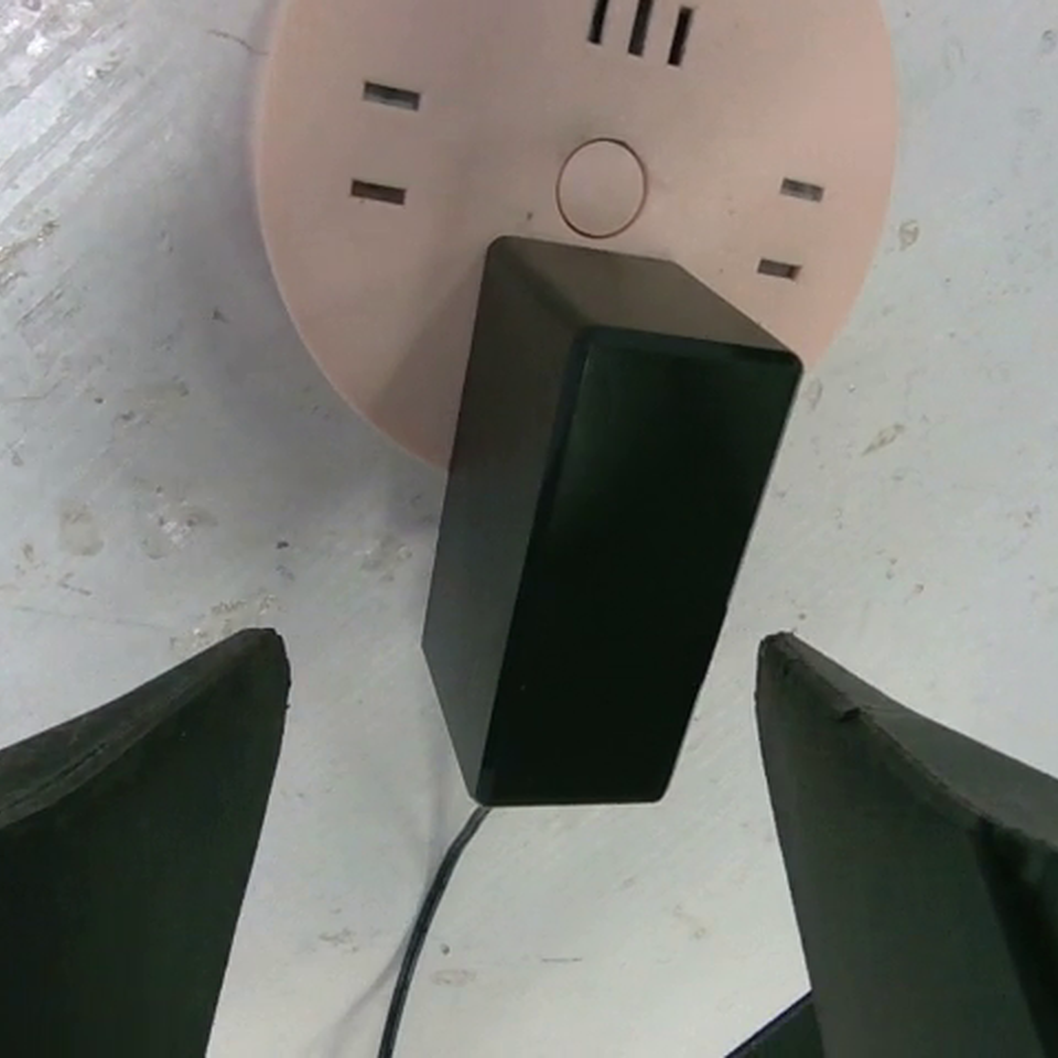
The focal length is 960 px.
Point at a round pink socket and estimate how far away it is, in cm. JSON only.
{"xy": [635, 126], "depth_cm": 14.1}
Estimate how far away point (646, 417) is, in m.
0.111
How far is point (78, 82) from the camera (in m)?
0.141
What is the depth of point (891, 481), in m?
0.221
